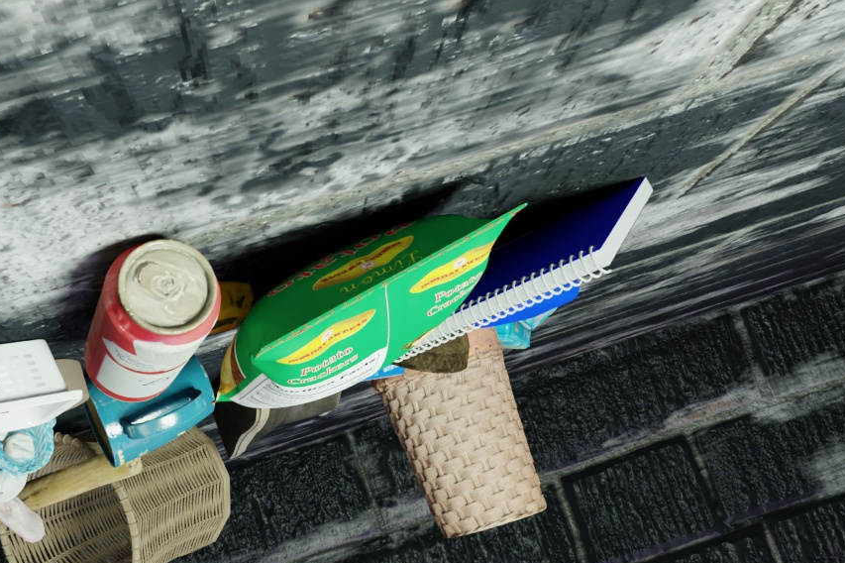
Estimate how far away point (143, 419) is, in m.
0.77
